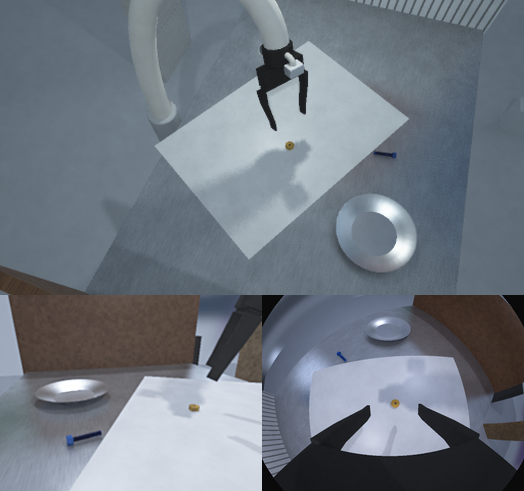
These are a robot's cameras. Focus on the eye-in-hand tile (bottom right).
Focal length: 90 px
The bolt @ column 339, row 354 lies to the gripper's left.
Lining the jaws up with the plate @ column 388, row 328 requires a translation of 2.5cm to the left and 29.7cm up.
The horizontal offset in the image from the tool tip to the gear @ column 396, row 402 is 0.7cm to the right.
